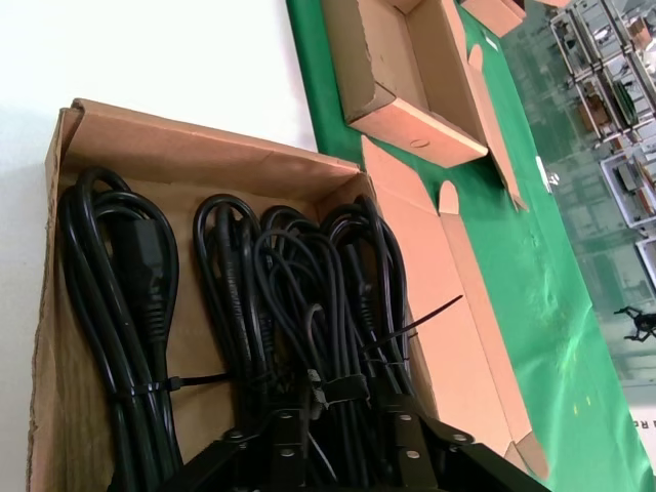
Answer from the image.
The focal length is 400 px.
Tell me which of pixel (11, 234) and pixel (223, 213) is more distant from the lens. pixel (223, 213)
Work out how far pixel (634, 296) is from the camera's viewpoint. about 297.3 cm
Depth to pixel (181, 401), please. about 19.2 cm
